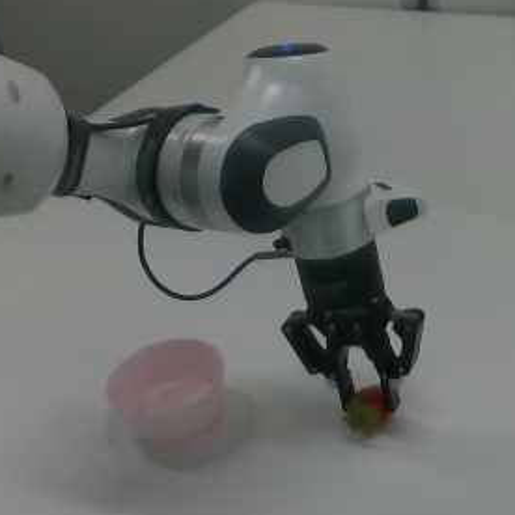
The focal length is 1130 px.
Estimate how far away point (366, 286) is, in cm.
100.4
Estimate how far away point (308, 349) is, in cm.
106.9
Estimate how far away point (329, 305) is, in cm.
100.3
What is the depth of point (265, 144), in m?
0.869
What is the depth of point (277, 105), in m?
0.897
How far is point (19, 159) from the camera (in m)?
0.694
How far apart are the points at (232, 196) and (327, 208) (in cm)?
11.5
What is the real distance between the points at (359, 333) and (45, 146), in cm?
39.5
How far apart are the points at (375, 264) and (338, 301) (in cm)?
4.9
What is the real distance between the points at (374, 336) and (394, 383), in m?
0.054
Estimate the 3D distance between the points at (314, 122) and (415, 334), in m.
0.225
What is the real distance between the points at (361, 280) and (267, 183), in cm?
16.4
